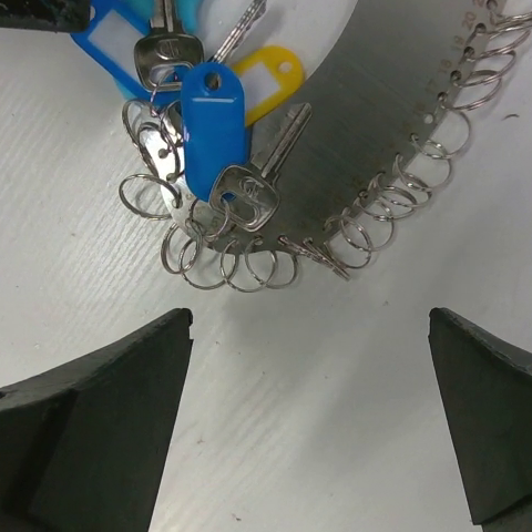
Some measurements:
> What is the maximum extent of the blue tag at <216, 135>?
a. 38 mm
b. 9 mm
c. 18 mm
d. 4 mm
a
> Distance of the yellow tag at <273, 74> relative to the blue tag at <216, 135>?
a. 50 mm
b. 34 mm
b
> Planning a pinch grasp on the blue tag at <216, 135>: how wide is it? A rough figure will do.
22 mm
